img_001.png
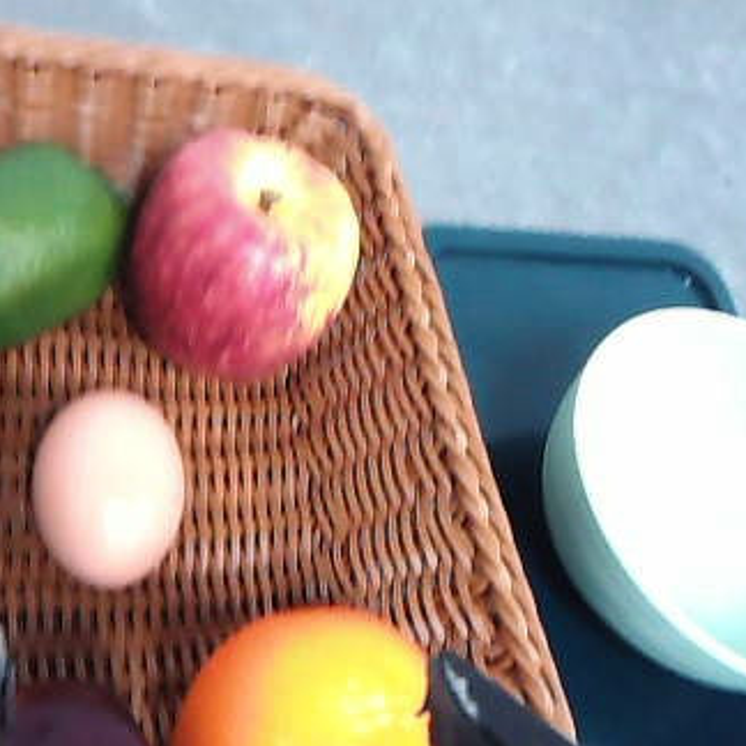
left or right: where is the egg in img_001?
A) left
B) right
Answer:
A) left
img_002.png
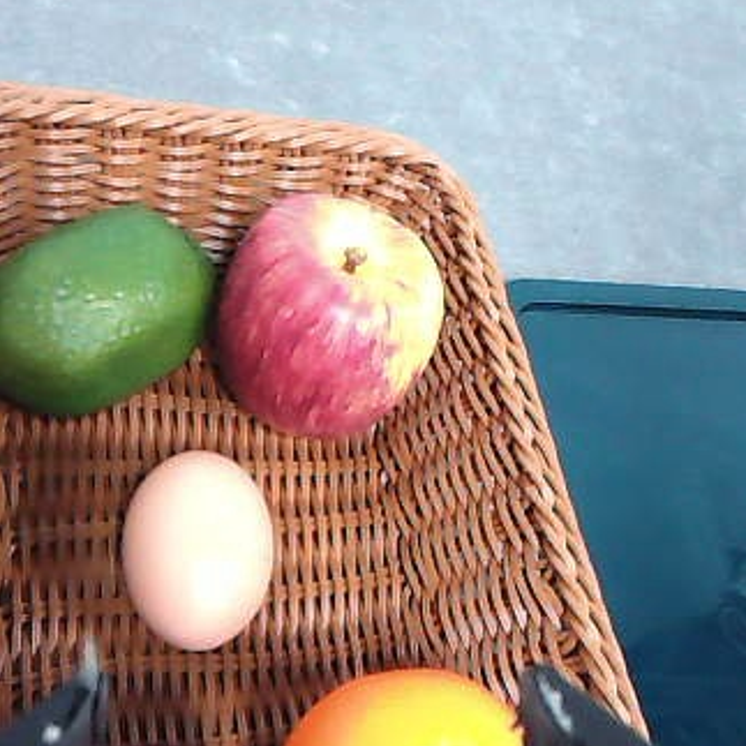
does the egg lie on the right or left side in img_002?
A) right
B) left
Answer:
B) left
